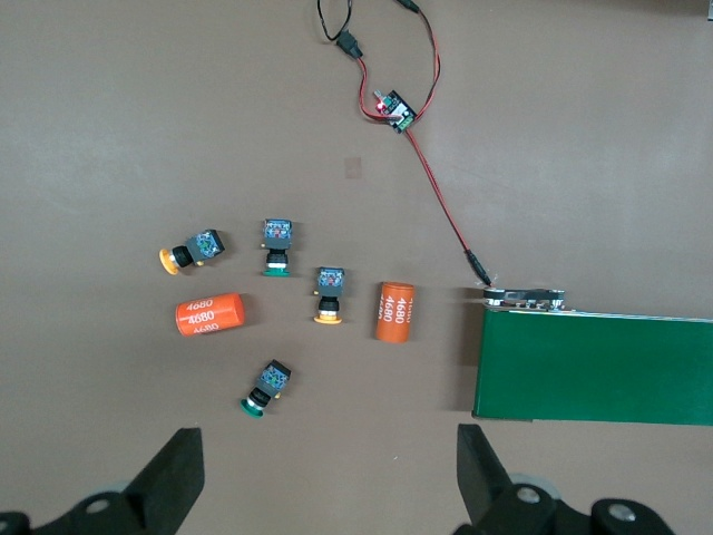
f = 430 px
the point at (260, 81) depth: 58.4 cm.
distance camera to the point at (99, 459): 63.5 cm.
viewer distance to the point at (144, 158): 58.9 cm.
